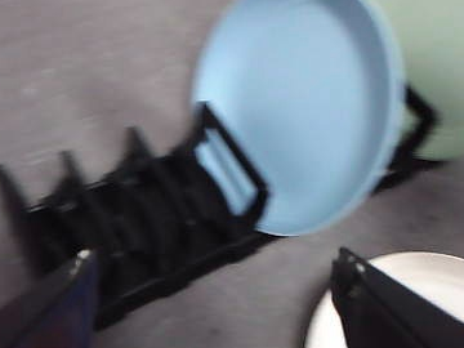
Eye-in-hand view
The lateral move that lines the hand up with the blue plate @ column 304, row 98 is 7.0 cm right.
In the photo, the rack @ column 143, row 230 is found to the left of the gripper.
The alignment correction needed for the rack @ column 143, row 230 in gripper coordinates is 5.8 cm left and 15.2 cm down.
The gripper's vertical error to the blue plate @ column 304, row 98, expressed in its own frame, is 5.0 cm down.
